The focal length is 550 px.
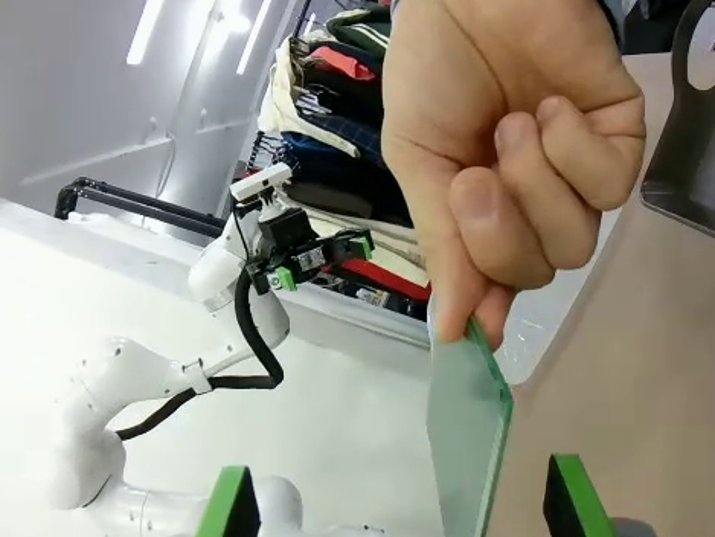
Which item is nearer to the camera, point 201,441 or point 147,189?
point 201,441

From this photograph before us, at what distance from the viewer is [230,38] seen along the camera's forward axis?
13.980 ft

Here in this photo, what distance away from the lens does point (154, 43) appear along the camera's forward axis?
301.0 cm

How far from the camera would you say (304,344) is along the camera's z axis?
1781 mm

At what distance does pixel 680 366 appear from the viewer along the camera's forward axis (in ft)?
1.123

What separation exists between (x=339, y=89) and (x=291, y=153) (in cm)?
28.3

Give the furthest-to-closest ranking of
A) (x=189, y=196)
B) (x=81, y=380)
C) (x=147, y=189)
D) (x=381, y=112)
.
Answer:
1. (x=189, y=196)
2. (x=147, y=189)
3. (x=381, y=112)
4. (x=81, y=380)

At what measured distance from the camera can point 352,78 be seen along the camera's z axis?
1618 mm

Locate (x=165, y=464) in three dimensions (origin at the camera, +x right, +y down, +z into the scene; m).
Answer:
(-0.768, 0.756, 1.992)

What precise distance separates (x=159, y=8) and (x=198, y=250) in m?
1.713

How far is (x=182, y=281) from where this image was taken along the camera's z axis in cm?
189.1

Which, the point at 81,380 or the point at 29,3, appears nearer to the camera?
the point at 81,380

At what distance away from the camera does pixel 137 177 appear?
3.566 metres

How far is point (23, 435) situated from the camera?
2.038 meters

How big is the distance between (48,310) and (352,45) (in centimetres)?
141.5

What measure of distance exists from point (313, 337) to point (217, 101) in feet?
11.545

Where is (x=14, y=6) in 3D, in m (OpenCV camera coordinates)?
(-1.299, -1.010, 1.638)
